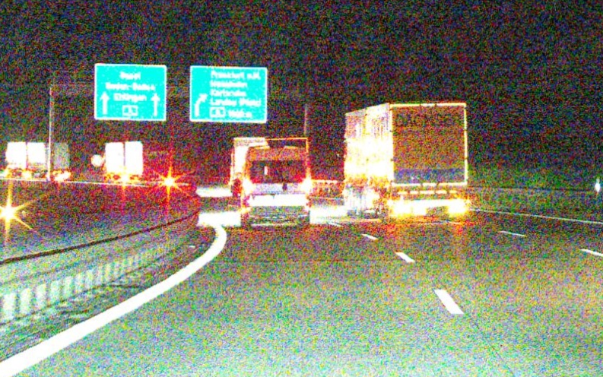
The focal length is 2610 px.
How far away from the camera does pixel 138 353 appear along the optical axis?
22909 millimetres

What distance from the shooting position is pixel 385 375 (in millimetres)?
20569

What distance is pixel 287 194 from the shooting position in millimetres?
77021

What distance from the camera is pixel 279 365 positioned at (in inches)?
851

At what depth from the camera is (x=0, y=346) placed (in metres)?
23.8

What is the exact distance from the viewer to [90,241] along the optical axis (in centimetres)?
3023

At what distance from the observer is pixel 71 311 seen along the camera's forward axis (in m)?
29.8

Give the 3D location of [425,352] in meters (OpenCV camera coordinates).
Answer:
(1.11, 1.45, 23.21)

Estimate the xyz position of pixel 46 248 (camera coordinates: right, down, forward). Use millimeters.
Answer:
(-2569, 601, 26286)

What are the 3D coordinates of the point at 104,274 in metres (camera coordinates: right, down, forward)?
(-2.58, 1.12, 34.14)

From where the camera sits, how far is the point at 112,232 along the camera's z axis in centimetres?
3259

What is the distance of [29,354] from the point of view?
22883 mm
